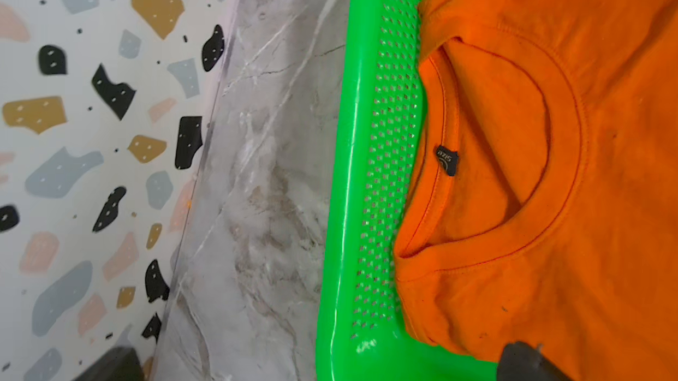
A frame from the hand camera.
Determine if the end effector, advanced 8cm along its pointing direction, would still be short of the orange t-shirt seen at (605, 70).
Yep

Move the end effector until it points at the orange t-shirt — how far in each direction, sideways and vertical? Give it in cm. Positive means right and down.
(16.4, -3.2)

